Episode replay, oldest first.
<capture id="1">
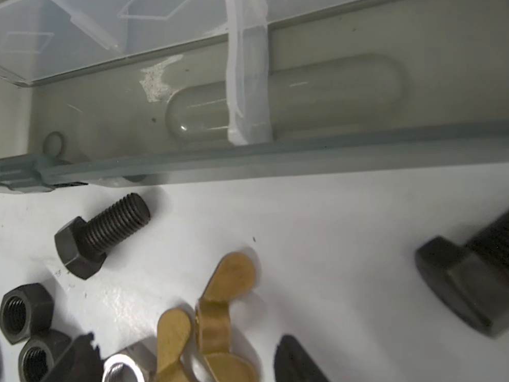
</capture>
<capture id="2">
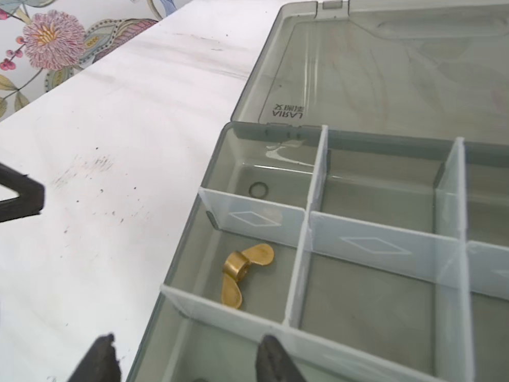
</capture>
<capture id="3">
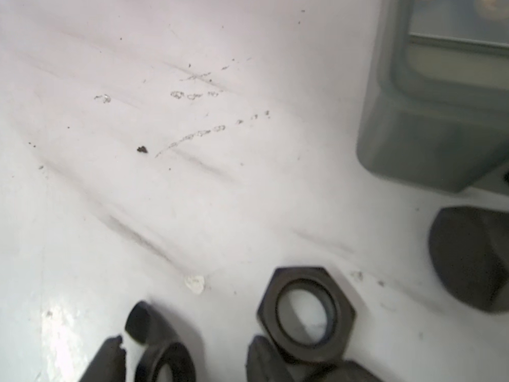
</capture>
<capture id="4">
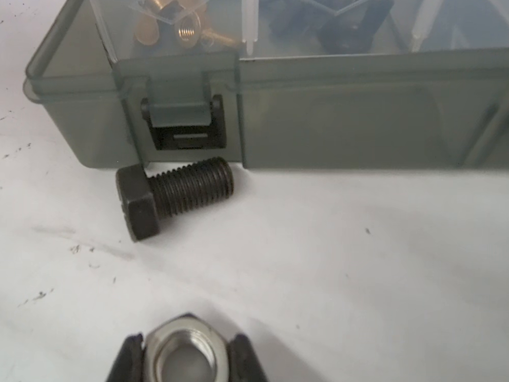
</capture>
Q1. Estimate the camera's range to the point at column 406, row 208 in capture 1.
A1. 13.4 centimeters.

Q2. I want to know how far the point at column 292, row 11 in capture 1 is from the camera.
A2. 13.9 centimeters.

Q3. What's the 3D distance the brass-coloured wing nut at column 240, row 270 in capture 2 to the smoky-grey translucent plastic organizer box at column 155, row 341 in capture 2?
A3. 7.1 centimeters.

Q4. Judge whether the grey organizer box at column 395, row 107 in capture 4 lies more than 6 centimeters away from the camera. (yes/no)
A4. Yes.

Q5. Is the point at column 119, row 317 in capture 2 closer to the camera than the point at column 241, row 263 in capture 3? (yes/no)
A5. No.

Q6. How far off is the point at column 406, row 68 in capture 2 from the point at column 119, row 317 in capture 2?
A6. 31.2 centimeters.

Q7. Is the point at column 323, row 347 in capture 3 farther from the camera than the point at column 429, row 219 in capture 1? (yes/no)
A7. No.

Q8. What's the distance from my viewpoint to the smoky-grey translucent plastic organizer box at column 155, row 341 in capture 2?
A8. 20.2 centimeters.

